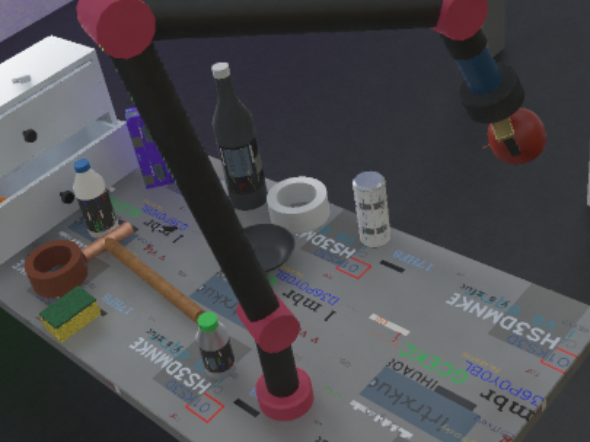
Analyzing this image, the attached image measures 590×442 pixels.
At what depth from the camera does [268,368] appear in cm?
120.6

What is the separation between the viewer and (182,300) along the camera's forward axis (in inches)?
56.75

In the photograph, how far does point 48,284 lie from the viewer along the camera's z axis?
1508mm

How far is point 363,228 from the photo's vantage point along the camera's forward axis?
1.496 m

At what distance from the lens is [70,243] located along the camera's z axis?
1571mm

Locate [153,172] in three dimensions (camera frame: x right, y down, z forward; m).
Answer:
(-0.292, -0.101, 1.735)

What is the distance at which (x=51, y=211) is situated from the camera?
1.657 meters

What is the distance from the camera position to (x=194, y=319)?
4.644 feet

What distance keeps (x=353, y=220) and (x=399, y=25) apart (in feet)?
2.042

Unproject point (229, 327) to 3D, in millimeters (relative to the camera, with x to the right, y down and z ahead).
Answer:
(-109, 178, 1413)

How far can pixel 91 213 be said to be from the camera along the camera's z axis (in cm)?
161.0

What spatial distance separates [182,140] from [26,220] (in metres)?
0.801

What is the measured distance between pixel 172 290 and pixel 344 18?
2.206 ft

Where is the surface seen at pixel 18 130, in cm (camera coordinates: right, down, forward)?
(-54.0, -17.7, 160.1)

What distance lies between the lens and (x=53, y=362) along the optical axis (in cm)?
232.5
